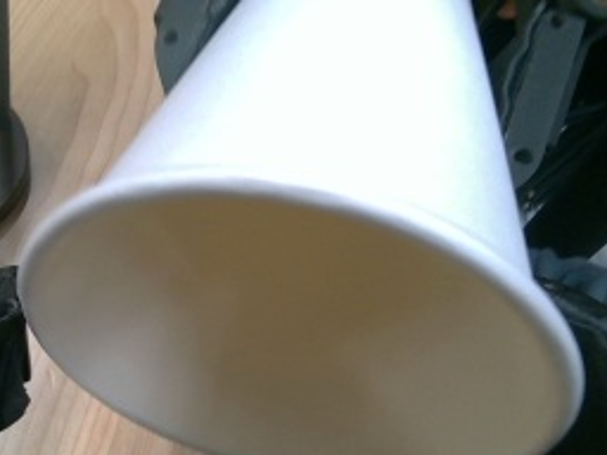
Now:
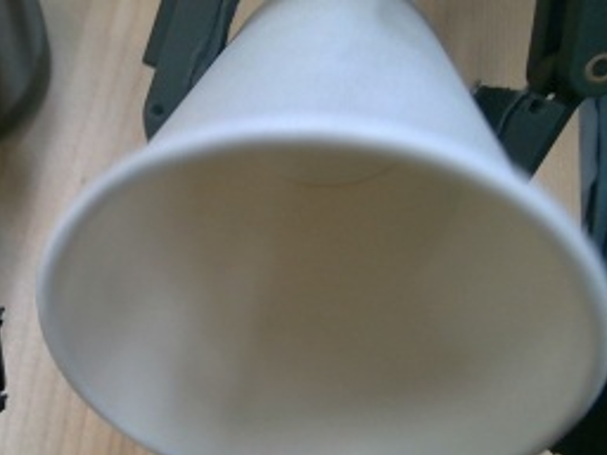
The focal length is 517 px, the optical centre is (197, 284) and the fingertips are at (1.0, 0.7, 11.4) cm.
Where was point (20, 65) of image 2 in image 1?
[1, 184]
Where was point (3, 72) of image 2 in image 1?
out of view
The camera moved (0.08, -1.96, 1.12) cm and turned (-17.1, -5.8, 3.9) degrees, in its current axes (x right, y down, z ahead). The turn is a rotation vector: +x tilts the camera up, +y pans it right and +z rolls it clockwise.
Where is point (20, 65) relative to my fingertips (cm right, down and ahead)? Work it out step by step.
Same point in image 1: (1, 184)
Lens distortion: small
Corrected for the turn = (1, 184) rotated by (17.1, 5.8, -3.9) degrees = (30, 29)
Disparity in y = 29 − 65 = -36 px
Pixels from centre = 29 − 284 = -255 px
Depth = (focal length × move down − pixels from centre × move ahead) ÷ disparity = (517 × (-1.96) − (-255) × 1.12) ÷ (-36) = (-1013.32 − (-285.6)) ÷ (-36) = -727.72 ÷ (-36) = 20.2 cm
Right of the camera = (x − centre x) × depth ÷ focal length = (20 − 197) × 20.2 ÷ 517 = -6.9 cm
Down from the camera = (y − centre y) × depth ÷ focal length = (65 − 284) × 20.2 ÷ 517 = -8.6 cm
Offset = (right, down, depth) − fingertips = (-6.9, -8.6, 20.2) − (1.0, 0.7, 11.4) = (-7.9, -9.3, 8.8) cm
Would the fingertips close on that exact spot? no
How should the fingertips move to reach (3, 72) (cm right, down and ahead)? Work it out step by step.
Same point in image 1: out of view, so can't triangulate
Depth ≈ 20.4 cm
Right of the camera = (x − centre x) × depth ÷ focal length = (3 − 197) × 20.4 ÷ 517 = -7.7 cm
Down from the camera = (y − centre y) × depth ÷ focal length = (72 − 284) × 20.4 ÷ 517 = -8.4 cm
Offset = (right, down, depth) − fingertips = (-7.7, -8.4, 20.4) − (1.0, 0.7, 11.4) = (-8.7, -9.1, 9.0) cm
Would the fingertips close on that exact spot? no
